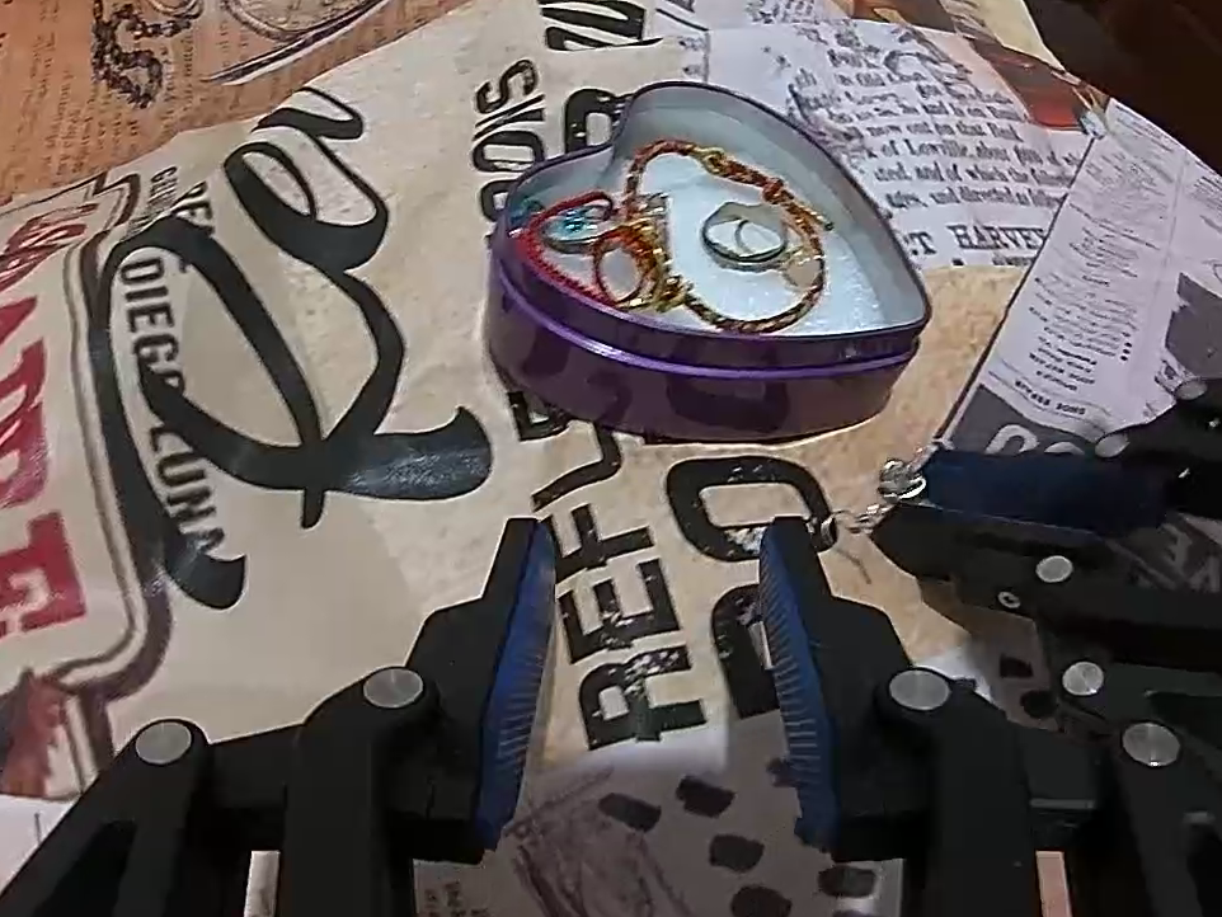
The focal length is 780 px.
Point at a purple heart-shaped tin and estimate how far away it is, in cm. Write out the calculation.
Location: (710, 367)
Endpoints: (502, 212), (922, 332)
Size in pixels = √((922 - 502)² + (332 - 212)²) = 437 px
Real size ≈ 9.8 cm
Depth = focal length × real size / size in pixels = 780 × 9.8 / 437 = 17.5 cm
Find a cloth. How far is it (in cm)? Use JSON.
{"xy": [177, 316], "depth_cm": 17.5}
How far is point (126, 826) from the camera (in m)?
0.050
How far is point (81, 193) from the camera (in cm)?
29.8
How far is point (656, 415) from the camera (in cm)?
17.1
